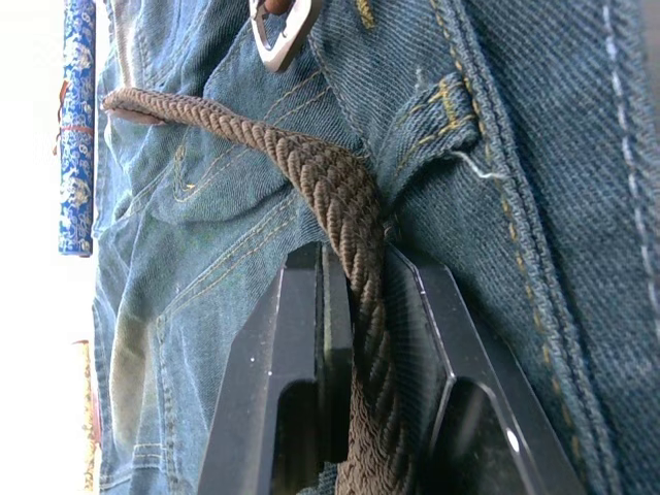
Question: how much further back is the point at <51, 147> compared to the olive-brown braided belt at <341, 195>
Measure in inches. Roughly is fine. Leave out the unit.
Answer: 22

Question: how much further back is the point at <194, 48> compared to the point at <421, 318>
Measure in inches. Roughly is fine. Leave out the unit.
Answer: 5

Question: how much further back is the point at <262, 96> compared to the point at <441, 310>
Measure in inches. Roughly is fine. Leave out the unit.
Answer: 3

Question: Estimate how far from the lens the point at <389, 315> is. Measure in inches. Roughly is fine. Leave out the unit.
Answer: 3

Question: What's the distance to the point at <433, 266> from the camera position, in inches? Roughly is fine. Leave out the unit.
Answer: 3

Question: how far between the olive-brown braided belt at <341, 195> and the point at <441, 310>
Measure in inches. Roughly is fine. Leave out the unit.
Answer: 1

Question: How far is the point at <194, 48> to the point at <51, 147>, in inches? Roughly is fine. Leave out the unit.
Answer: 23

